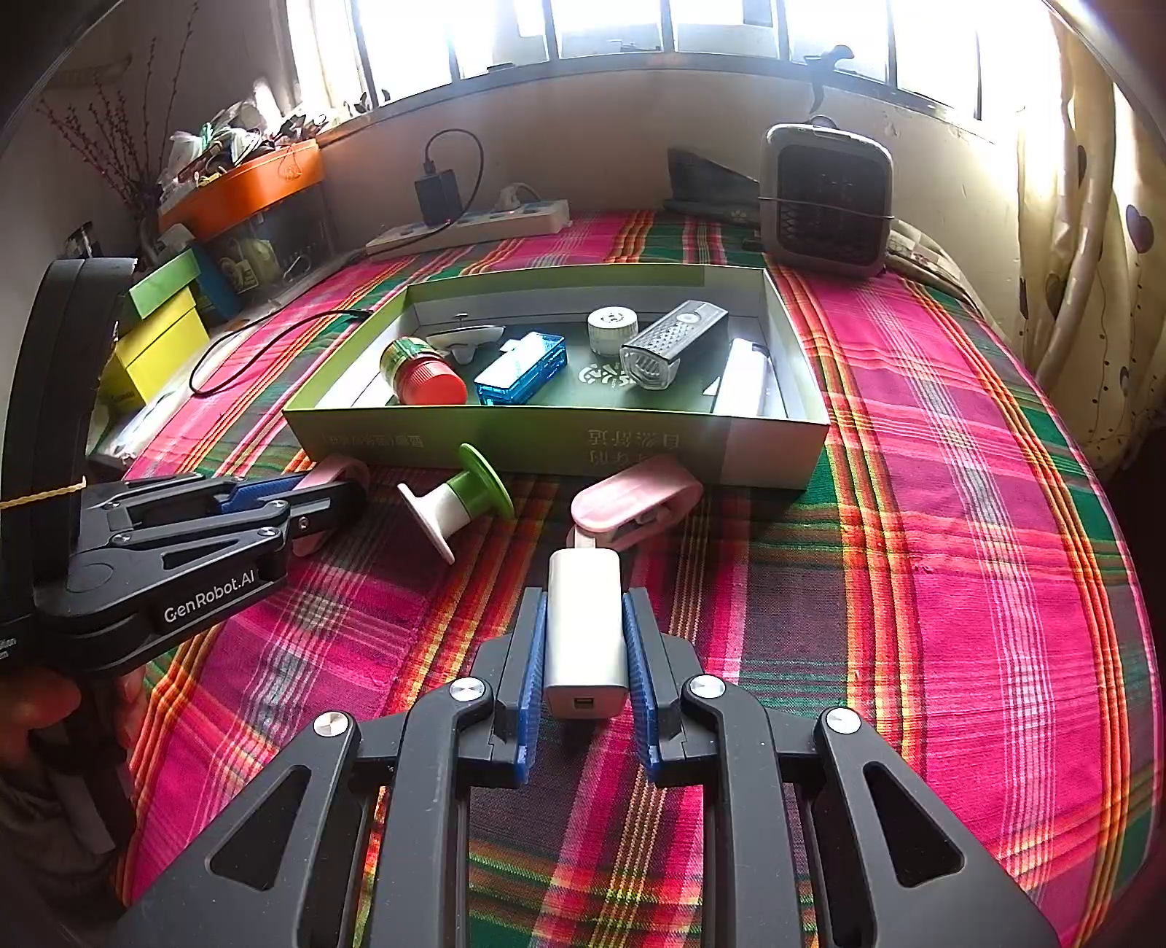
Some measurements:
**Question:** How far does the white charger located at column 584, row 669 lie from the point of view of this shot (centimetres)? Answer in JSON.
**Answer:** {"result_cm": 9.7}

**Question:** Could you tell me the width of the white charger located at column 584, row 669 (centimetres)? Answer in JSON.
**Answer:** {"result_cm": 1.8}

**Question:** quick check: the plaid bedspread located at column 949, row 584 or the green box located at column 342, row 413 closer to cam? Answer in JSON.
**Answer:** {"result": "plaid bedspread"}

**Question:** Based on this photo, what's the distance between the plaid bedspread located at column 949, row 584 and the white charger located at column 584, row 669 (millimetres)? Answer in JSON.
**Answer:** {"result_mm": 141}

